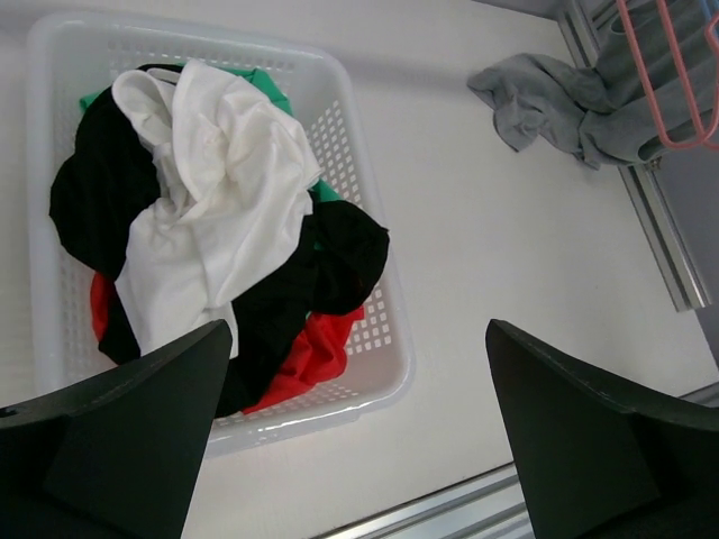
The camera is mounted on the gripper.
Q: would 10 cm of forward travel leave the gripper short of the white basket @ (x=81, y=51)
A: Yes.
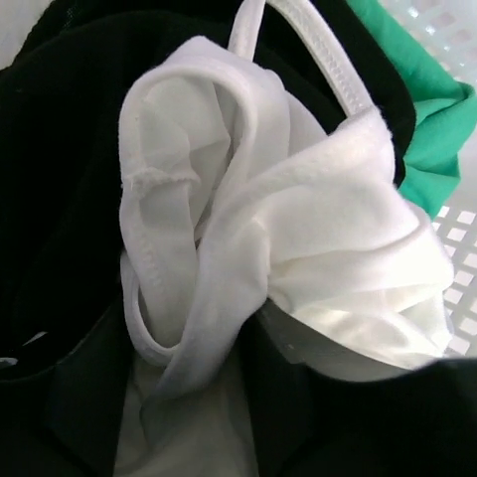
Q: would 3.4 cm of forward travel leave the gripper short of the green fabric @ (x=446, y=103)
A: Yes.
